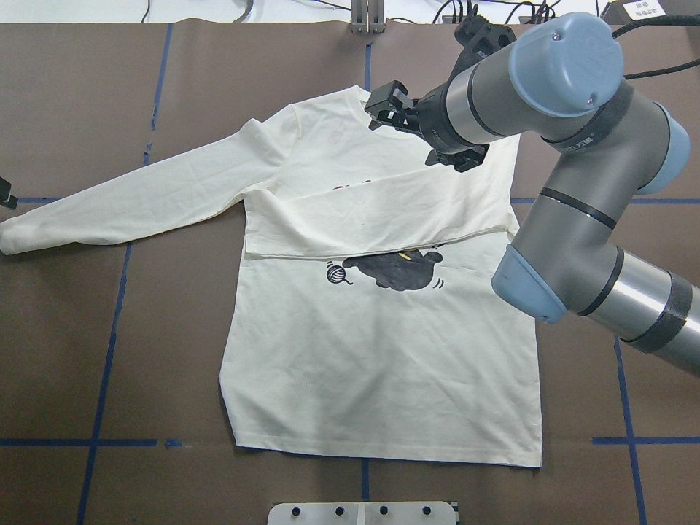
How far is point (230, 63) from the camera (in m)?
1.00
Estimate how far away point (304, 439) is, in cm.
74.8
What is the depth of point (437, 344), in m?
0.81
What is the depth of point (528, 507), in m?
0.73
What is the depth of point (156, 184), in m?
0.90
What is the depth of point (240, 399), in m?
0.76
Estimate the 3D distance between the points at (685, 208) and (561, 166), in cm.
57.0
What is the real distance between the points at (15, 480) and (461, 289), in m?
0.72
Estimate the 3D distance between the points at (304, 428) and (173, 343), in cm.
24.9
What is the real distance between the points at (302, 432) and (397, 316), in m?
0.23
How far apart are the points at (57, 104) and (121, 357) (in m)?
0.52
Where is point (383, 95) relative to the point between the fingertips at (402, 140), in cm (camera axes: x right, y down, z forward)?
-2.6, -2.8, -9.9
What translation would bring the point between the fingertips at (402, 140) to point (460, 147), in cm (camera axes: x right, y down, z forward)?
5.5, 4.1, -13.7
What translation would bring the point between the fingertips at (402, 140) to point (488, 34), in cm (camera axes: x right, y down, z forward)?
8.2, -7.4, -14.9
